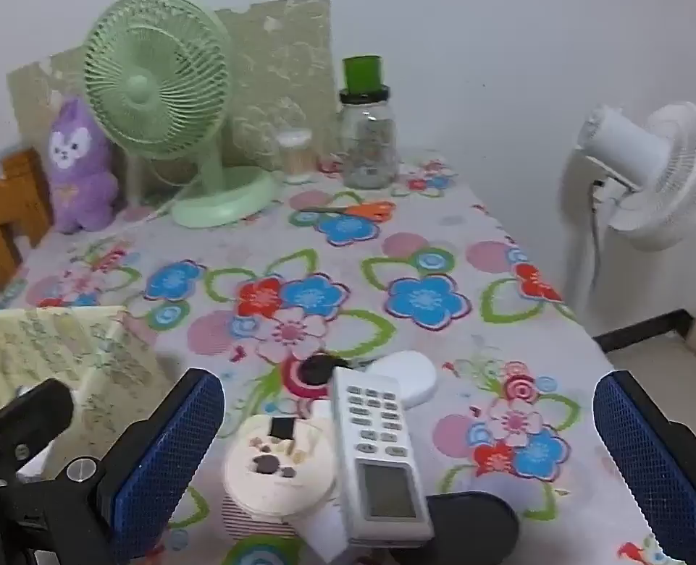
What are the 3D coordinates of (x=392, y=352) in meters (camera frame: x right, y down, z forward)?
(0.036, 0.059, 0.370)

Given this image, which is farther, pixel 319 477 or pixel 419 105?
pixel 419 105

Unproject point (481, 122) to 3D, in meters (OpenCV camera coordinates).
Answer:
(0.236, -0.286, 0.737)

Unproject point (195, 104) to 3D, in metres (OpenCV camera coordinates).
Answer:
(-0.181, -0.199, 0.465)

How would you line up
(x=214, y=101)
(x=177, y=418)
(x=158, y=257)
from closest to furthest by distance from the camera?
(x=177, y=418)
(x=214, y=101)
(x=158, y=257)

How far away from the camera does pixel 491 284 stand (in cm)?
42.6

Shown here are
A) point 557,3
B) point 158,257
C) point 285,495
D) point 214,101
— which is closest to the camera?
point 285,495

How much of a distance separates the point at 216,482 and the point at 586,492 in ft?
0.82

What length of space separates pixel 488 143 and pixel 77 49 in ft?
2.48

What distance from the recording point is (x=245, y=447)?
10.61 inches

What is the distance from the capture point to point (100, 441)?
9.09 inches

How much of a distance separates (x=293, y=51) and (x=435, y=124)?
0.903ft

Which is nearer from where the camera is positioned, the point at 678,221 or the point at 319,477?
the point at 319,477

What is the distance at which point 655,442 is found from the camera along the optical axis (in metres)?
0.07

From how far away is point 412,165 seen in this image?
27.25 inches

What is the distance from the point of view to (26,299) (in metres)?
0.50

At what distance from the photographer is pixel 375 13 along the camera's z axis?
2.004 ft

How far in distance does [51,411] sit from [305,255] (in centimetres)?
39.4

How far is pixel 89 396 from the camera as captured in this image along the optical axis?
0.767 feet

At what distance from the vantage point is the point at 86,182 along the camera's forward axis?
0.60m

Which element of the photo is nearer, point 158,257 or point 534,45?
point 158,257

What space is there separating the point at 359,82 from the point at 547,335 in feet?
1.32

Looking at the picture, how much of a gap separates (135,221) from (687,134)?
2.982 ft
